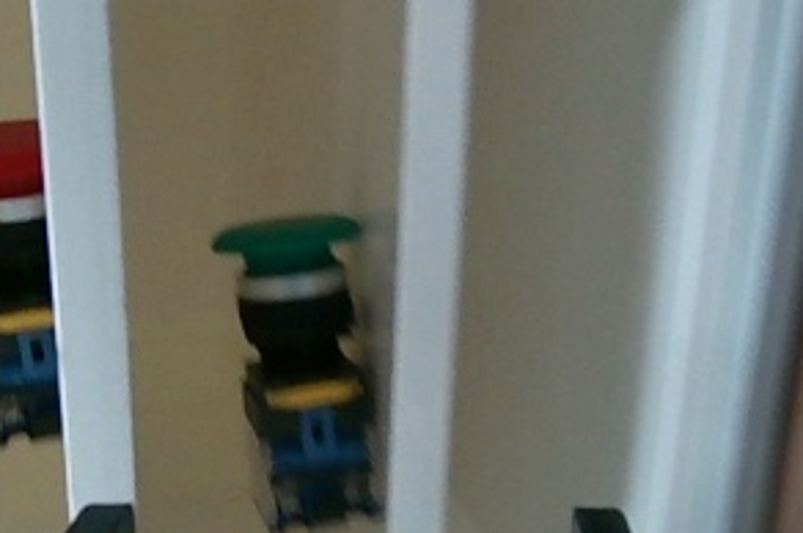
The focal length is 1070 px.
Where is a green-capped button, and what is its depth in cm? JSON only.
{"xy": [281, 245], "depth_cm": 27.2}
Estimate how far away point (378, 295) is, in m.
0.261
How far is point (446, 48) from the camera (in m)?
0.204
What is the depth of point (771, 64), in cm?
22.4
